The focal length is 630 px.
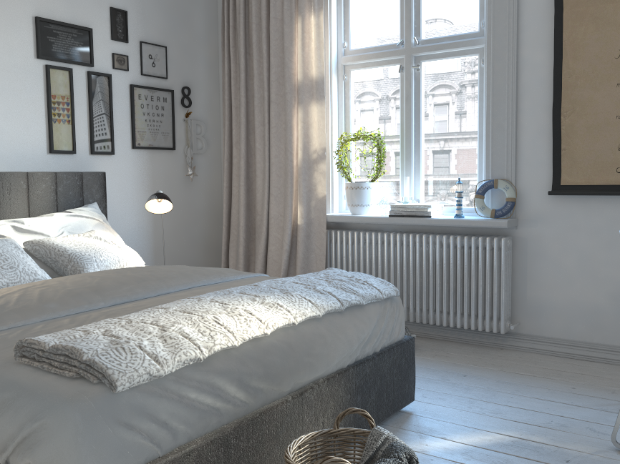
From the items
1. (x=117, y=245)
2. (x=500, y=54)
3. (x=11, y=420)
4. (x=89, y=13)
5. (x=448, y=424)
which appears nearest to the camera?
(x=11, y=420)

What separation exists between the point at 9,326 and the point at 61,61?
220 cm

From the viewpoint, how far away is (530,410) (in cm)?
269

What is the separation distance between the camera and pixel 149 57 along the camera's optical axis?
167 inches

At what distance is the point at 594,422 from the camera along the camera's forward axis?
2.55 meters

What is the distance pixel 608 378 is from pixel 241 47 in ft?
9.86

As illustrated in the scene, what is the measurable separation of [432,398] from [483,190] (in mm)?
1323

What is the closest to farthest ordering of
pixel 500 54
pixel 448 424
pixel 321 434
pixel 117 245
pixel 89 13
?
pixel 321 434 < pixel 448 424 < pixel 117 245 < pixel 500 54 < pixel 89 13

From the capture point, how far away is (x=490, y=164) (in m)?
3.64

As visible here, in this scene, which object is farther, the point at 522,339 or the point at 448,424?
the point at 522,339

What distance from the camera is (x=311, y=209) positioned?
13.6 ft

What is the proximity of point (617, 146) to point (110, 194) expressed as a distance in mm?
2959

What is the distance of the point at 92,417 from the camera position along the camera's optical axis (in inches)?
55.4

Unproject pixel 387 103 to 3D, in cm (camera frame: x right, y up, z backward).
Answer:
(51, 84, -415)

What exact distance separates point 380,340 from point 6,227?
1.99m

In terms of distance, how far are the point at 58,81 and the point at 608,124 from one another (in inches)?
120

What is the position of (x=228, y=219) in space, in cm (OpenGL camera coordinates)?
(-57, 9, -448)

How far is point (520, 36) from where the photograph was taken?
351cm

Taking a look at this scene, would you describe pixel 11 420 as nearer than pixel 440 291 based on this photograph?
Yes

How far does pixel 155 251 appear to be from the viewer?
4360mm

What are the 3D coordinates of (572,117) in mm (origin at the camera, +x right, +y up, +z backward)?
(1390, 607, -3342)

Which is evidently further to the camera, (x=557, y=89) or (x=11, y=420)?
(x=557, y=89)

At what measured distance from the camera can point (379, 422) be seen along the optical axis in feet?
8.09
